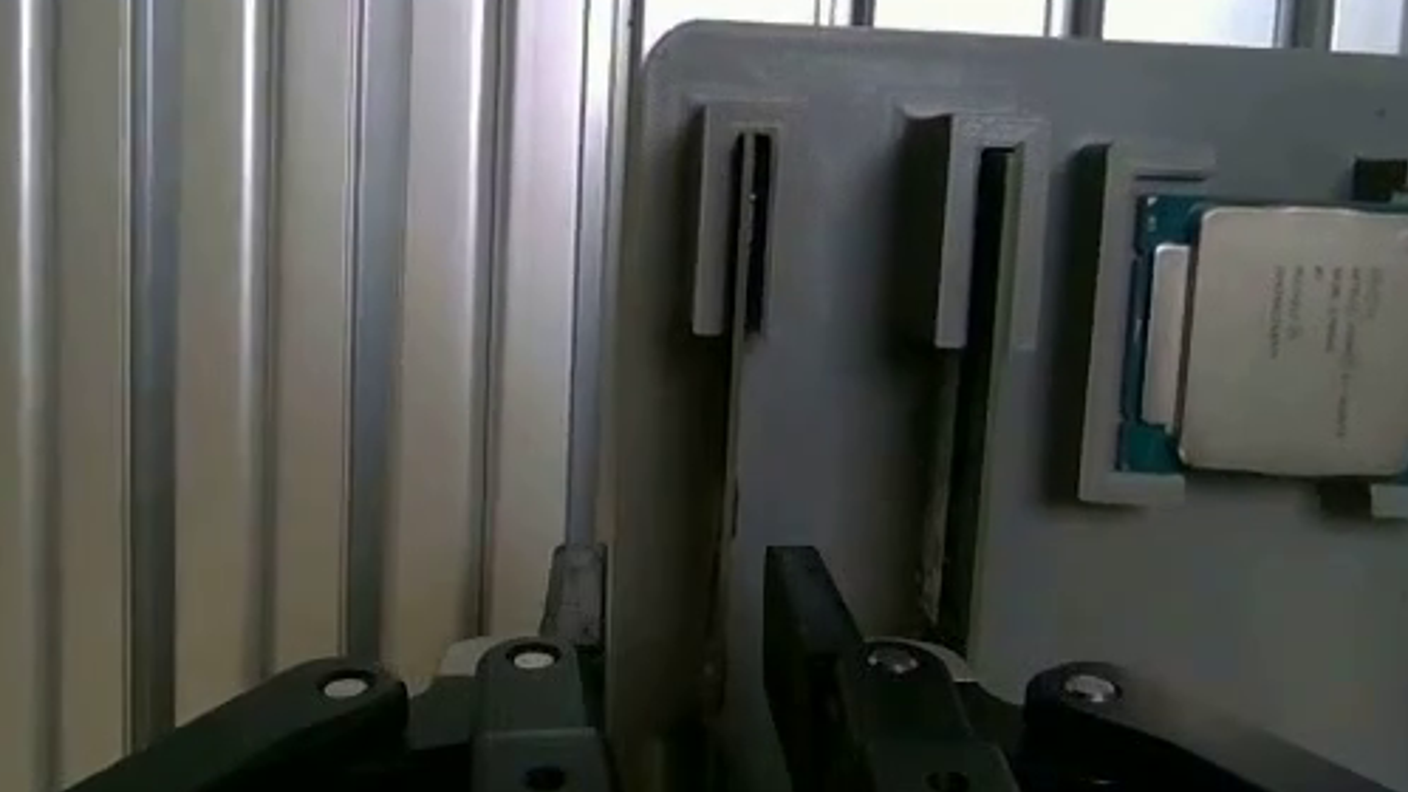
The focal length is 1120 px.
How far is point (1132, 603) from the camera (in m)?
0.191
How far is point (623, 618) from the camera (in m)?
0.198
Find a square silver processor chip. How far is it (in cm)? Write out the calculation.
Position in the image: (1304, 357)
Edge pixels: (1294, 477), (1320, 206)
Size in pixels = √((1320 − 1294)² + (477 − 206)²) = 272 px
Actual size ≈ 4.3 cm
Depth = focal length × actual size / size in pixels = 1120 × 4.3 / 272 = 17.7 cm
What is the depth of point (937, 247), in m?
0.168
